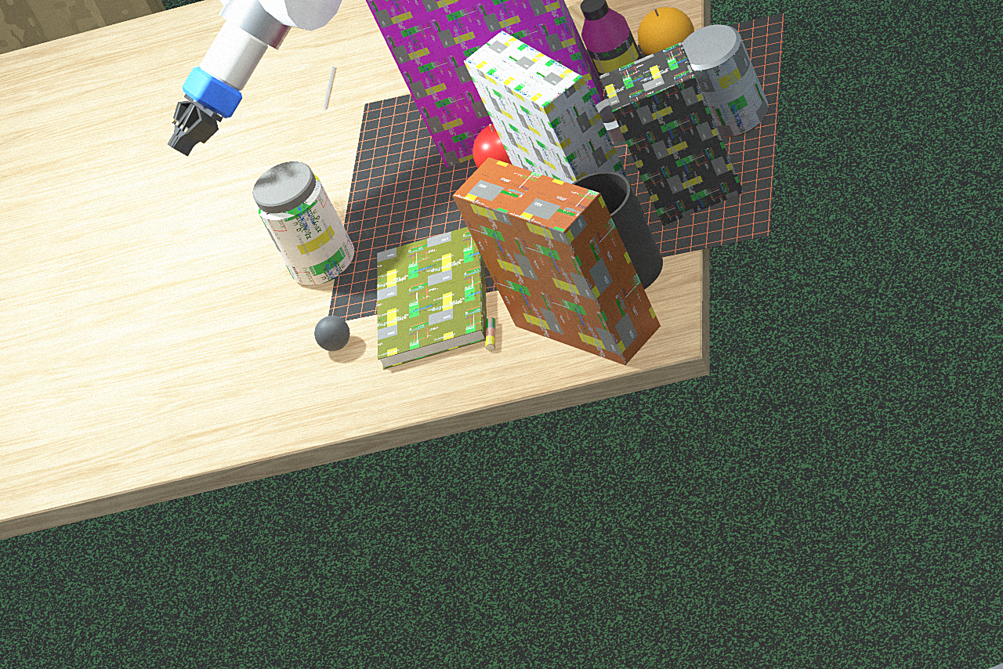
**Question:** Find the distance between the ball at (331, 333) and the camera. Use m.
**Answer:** about 4.74 meters

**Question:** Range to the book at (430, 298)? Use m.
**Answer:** about 4.75 meters

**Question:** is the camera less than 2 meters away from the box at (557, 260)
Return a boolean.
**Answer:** false

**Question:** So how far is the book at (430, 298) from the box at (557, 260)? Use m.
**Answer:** about 0.28 meters

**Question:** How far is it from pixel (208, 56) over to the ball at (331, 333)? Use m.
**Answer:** about 0.34 meters

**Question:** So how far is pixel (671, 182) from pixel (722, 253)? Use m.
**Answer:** about 1.23 meters

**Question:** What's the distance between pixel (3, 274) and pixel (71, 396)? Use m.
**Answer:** about 0.27 meters

